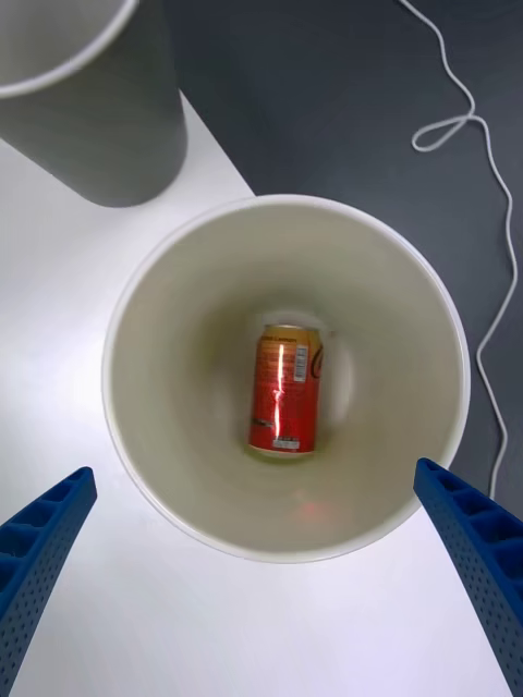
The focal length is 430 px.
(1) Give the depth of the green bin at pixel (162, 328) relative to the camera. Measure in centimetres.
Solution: 31.4
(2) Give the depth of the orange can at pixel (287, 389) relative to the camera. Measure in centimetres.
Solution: 38.8
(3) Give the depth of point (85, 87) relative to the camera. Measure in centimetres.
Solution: 29.6
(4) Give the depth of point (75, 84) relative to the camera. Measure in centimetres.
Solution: 28.8
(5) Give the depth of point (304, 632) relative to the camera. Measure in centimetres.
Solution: 46.8
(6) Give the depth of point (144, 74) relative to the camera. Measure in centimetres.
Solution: 33.4
